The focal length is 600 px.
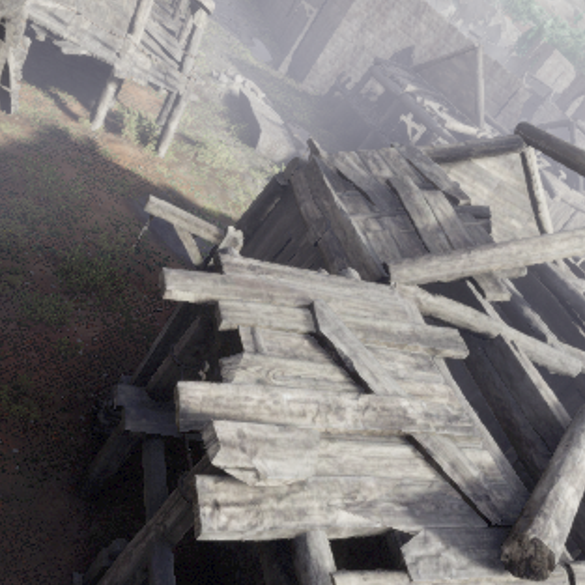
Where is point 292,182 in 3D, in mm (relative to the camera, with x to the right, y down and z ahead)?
(37, -2255, 12470)

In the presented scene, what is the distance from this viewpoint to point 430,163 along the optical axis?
12.2 m

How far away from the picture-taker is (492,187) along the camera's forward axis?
46.9 feet

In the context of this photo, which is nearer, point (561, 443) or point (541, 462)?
point (561, 443)

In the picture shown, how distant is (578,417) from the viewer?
26.8ft

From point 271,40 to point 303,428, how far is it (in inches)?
1891

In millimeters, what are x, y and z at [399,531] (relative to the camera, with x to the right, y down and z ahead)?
(946, 2105, 5121)

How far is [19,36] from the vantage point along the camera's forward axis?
1424cm

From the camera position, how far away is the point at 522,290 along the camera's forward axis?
14820 millimetres

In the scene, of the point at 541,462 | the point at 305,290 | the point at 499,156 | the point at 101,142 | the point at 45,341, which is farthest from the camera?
the point at 101,142

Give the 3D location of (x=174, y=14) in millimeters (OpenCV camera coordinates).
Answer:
(-5514, -13219, 29436)

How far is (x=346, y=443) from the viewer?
5.68 metres

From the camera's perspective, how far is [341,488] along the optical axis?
16.9 ft

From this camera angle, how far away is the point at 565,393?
45.5 feet

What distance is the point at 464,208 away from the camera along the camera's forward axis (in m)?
10.9

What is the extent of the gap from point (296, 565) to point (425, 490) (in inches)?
60.8

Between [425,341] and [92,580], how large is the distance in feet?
18.5

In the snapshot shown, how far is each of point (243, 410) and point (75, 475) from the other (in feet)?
20.0

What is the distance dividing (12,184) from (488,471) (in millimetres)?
13943

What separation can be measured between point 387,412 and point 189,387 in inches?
80.9

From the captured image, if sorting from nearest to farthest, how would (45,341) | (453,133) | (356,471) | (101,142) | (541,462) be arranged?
(356,471) → (541,462) → (45,341) → (101,142) → (453,133)

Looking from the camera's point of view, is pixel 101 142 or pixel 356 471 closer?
pixel 356 471

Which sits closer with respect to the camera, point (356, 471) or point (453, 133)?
point (356, 471)
